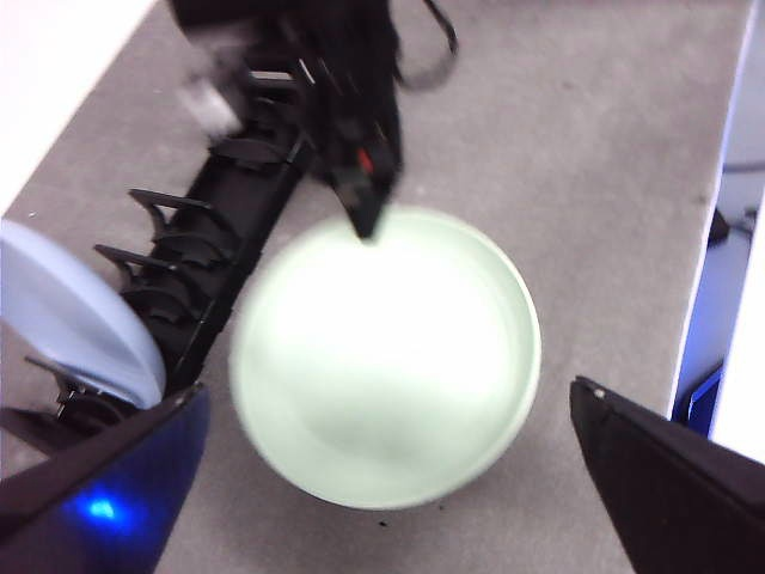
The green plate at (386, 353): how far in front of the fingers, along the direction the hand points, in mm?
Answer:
200 millimeters
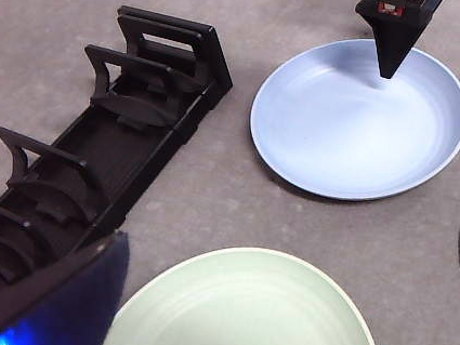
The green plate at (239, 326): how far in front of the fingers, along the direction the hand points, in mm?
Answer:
176 millimeters
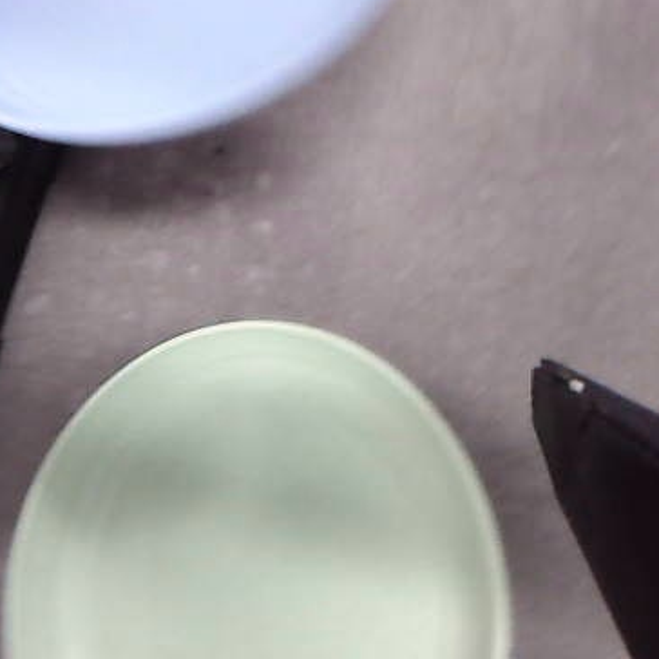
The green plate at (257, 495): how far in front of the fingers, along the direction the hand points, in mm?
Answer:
161 millimeters
